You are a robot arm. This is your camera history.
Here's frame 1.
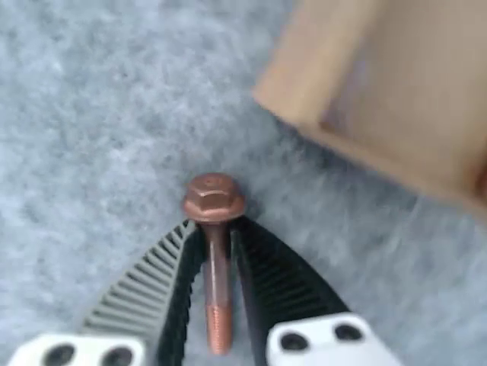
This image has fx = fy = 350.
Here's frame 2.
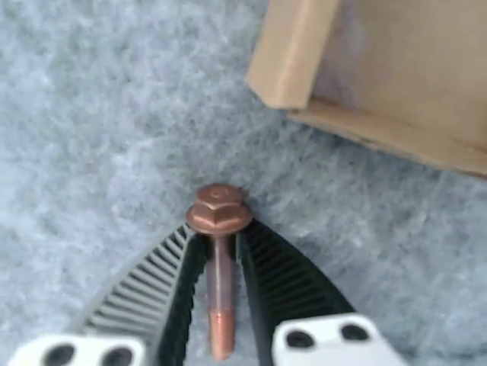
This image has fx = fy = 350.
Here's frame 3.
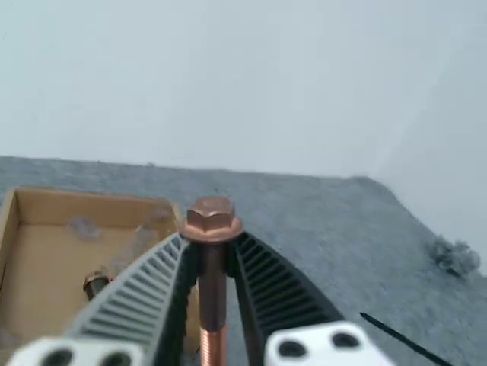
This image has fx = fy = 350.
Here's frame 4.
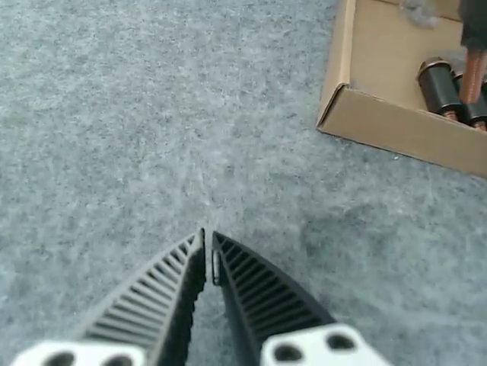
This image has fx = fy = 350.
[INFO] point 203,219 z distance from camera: 7.3 inches
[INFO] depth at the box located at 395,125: 8.0 inches
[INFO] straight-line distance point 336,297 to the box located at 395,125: 4.1 inches
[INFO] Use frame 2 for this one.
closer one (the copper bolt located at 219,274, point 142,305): point 142,305
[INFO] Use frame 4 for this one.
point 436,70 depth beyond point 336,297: 2.8 inches
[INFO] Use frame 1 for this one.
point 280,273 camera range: 3.8 inches
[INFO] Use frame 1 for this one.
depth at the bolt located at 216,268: 4.6 inches
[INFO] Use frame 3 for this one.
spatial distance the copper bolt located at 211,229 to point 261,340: 1.6 inches
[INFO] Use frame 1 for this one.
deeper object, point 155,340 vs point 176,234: point 176,234
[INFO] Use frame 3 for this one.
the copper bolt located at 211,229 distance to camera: 4.2 inches
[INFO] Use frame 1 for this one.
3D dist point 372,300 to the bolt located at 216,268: 3.0 inches
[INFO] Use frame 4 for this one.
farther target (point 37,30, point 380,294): point 37,30
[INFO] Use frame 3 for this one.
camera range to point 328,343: 2.7 inches
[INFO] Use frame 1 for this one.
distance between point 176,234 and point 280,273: 1.4 inches
